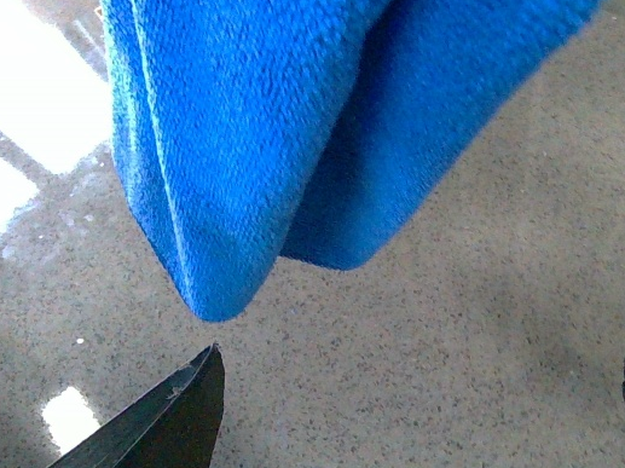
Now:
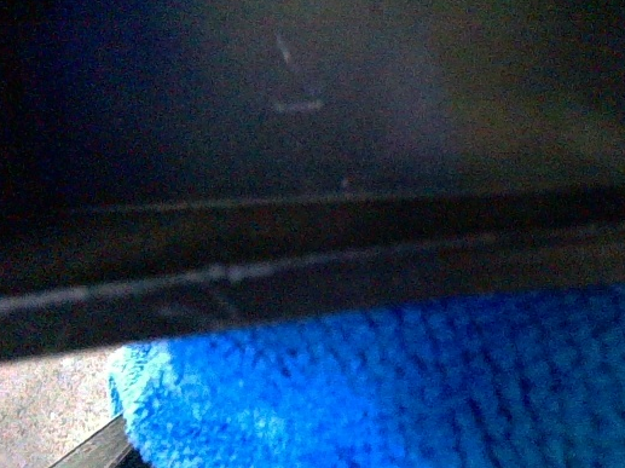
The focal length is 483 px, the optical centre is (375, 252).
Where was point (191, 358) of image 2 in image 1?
moved
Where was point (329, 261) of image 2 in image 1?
out of view
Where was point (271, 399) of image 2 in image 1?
out of view
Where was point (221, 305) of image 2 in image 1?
moved
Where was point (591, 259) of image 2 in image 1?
out of view
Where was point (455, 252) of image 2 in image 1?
out of view
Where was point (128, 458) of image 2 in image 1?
on the gripper
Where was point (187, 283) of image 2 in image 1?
out of view
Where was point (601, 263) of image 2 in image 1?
out of view
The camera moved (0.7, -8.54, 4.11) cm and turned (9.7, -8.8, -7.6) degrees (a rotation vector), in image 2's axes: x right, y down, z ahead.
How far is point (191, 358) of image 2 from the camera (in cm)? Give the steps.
Match in image 1: it moved, so can't triangulate
Depth ≈ 7.0 cm
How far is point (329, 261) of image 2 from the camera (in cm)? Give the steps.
Match in image 1: out of view, so can't triangulate
Depth ≈ 6.5 cm
